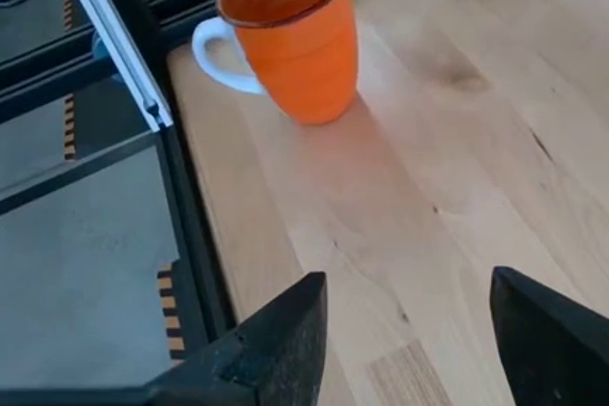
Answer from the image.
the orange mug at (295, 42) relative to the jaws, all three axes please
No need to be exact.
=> 6 cm to the left, 6 cm up, 21 cm forward
